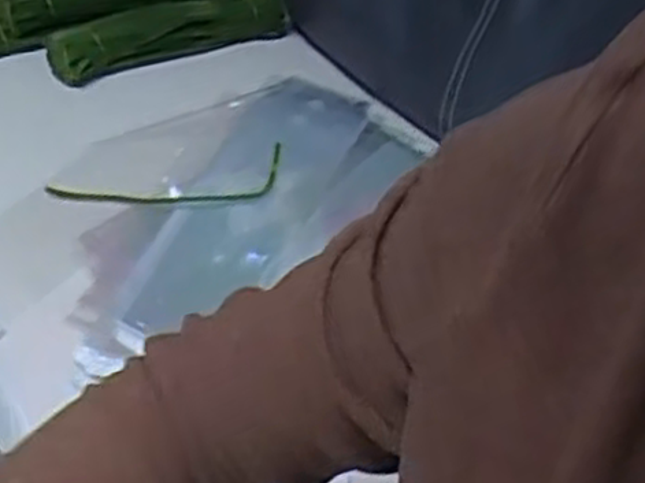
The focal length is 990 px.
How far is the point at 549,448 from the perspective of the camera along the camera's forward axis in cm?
28.4

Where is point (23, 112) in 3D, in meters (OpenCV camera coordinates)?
(-0.362, -0.156, 1.187)

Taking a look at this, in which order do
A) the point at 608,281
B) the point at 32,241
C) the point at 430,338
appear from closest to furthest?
the point at 608,281
the point at 430,338
the point at 32,241

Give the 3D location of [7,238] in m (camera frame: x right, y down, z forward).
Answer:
(-0.319, -0.003, 0.989)

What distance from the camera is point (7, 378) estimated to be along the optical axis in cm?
88.2

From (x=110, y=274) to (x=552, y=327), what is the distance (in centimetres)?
70.1

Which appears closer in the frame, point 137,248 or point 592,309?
point 592,309

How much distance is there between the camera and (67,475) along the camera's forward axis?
39.5 cm

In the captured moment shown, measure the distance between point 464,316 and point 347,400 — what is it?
7.7 cm

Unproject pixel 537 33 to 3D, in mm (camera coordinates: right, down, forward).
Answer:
(208, -202, 981)

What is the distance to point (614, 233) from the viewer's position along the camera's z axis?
0.273 metres

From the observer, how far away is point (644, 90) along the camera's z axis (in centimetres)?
27.9

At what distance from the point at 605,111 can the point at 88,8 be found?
1.076 m

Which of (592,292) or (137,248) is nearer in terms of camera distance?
(592,292)

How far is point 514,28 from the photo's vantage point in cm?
99.7

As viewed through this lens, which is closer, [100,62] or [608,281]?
[608,281]

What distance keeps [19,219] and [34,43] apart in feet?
1.053

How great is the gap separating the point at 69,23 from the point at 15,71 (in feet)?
0.308

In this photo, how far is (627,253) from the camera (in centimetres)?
27.0

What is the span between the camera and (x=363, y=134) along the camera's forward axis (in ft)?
3.812

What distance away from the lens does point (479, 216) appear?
0.307 m

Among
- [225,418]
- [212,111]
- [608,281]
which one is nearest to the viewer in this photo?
[608,281]

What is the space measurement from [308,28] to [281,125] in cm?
28.8
